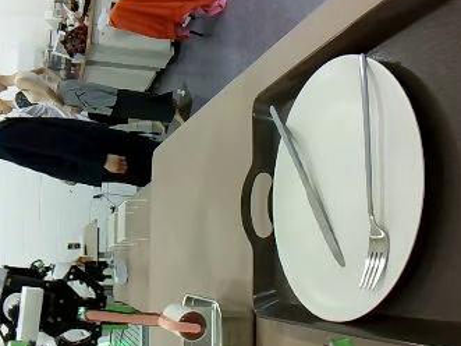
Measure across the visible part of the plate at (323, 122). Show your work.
Real span ≈ 24.3 cm
Edges: (336, 321), (359, 70)
Span in pixels = √((359 - 336)² + (321 - 70)²) = 252 px
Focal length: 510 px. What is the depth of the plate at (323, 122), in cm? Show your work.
Depth = focal length · real span / span in pixels = 510 · 24.3 / 252 = 49.2 cm
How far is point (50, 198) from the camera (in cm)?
450.9
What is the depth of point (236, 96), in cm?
81.1
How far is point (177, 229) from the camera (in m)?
1.106
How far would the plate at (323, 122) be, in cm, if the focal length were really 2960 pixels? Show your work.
Depth = focal length · real span / span in pixels = 2960 · 24.3 / 252 = 285.4 cm
